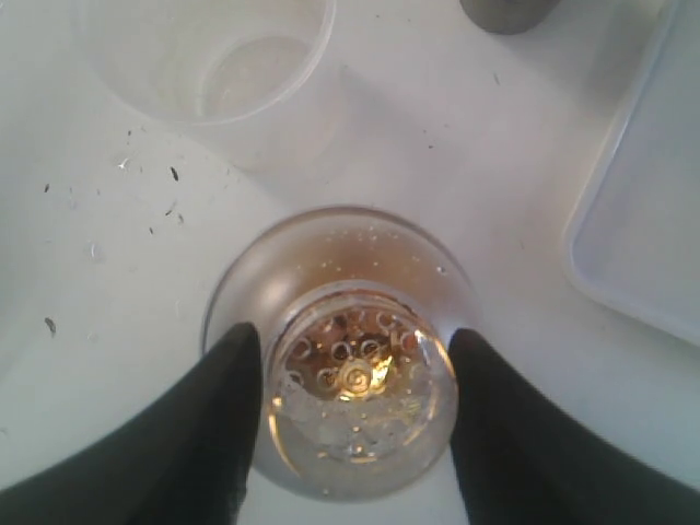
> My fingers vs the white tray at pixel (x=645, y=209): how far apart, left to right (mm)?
Right: 171 millimeters
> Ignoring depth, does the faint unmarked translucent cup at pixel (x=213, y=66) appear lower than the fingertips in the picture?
No
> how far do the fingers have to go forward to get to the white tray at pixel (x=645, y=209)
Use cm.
19.5 centimeters
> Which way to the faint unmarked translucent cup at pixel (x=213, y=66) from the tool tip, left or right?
Left
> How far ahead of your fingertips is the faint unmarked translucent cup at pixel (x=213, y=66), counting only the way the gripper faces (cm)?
24.4 centimeters
